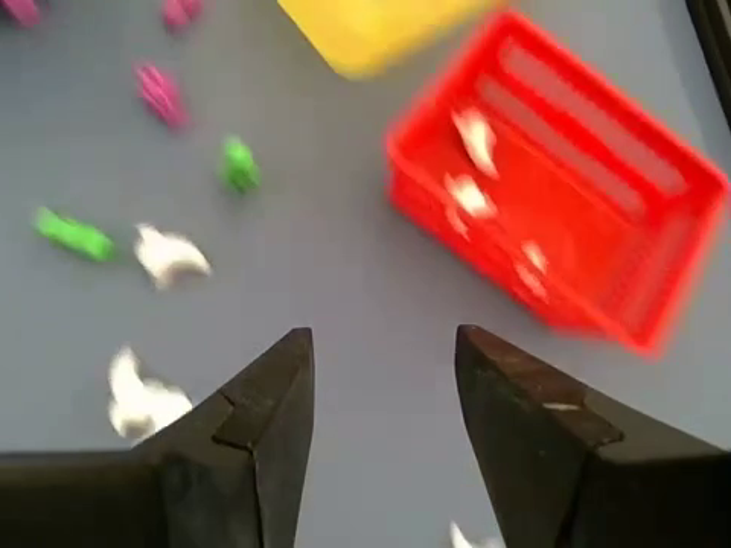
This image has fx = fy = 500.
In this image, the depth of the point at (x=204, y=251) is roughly 0.244 m.
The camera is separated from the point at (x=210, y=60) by 0.270 m.
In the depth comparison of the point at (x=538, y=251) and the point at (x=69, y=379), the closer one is the point at (x=69, y=379).
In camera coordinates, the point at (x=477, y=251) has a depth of 0.254 m.
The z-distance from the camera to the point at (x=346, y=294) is 0.257 m.
